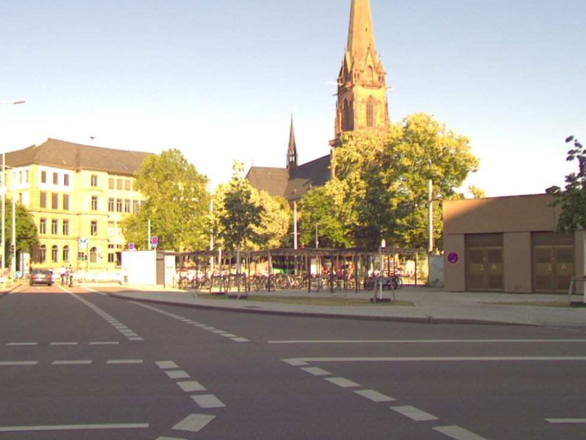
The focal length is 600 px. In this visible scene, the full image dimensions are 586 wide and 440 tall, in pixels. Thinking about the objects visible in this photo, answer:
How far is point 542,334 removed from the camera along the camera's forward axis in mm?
13210

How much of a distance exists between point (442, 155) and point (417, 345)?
6705 centimetres

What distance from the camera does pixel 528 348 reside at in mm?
10368

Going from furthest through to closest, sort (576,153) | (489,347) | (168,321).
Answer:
1. (576,153)
2. (168,321)
3. (489,347)

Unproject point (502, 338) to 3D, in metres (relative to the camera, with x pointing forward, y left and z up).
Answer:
(12.07, -3.99, -2.22)

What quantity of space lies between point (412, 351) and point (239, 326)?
17.0 feet

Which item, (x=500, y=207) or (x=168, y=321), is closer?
(x=168, y=321)

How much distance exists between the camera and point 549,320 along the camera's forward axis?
16573mm

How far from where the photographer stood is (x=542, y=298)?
28.3m

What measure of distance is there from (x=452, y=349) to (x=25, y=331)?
329 inches

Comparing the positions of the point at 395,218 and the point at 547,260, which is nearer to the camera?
the point at 395,218

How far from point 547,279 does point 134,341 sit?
23.7 metres

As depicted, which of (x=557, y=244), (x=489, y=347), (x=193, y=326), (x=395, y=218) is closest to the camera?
(x=489, y=347)

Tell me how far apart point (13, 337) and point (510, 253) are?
24.6m

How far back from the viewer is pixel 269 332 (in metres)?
12.5

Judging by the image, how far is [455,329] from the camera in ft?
47.2

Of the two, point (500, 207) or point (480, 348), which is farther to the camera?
point (500, 207)

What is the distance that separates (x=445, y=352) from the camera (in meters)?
9.73

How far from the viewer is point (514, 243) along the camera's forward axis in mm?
29935

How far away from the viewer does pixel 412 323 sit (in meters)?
15.4

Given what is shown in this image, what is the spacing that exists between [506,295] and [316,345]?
22195 millimetres

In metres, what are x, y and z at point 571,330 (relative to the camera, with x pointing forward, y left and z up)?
(14.40, -6.25, -2.45)

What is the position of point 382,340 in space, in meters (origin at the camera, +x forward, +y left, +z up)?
(11.17, -1.59, -2.14)
